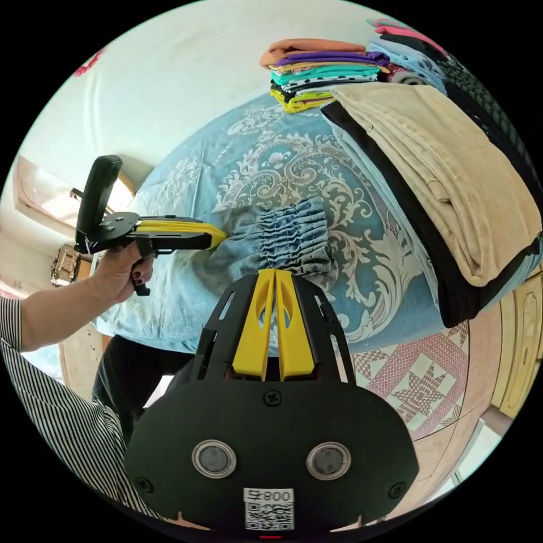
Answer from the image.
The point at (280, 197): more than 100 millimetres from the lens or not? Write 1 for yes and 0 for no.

1

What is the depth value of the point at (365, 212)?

Approx. 17.6 centimetres.

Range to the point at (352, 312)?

Approx. 16.1 centimetres.

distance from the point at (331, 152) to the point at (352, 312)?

Approx. 26.6 centimetres.

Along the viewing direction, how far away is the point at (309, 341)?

Approx. 7.0 centimetres.

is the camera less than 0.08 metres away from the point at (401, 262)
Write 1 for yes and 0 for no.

0

